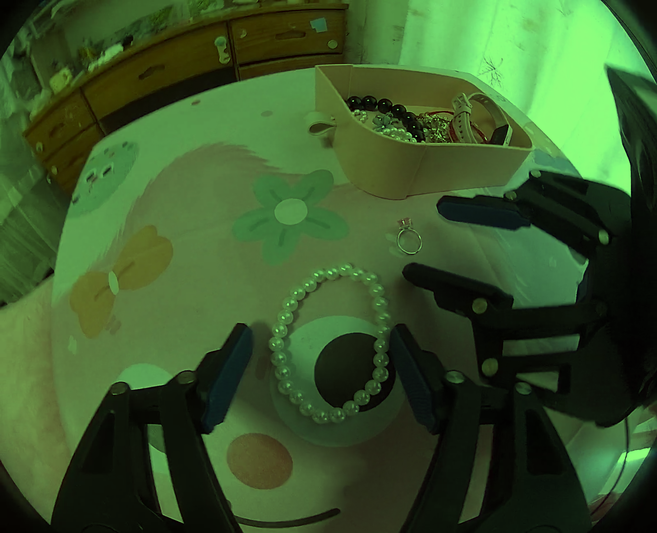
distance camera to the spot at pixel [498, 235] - 158 mm
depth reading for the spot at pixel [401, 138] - 174 mm
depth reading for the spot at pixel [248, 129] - 208 mm
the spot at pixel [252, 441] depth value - 99 mm
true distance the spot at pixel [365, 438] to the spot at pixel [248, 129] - 253 mm
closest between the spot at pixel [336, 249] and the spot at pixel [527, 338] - The spot at pixel [527, 338]
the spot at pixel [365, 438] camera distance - 101 mm
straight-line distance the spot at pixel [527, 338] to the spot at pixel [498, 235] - 107 mm
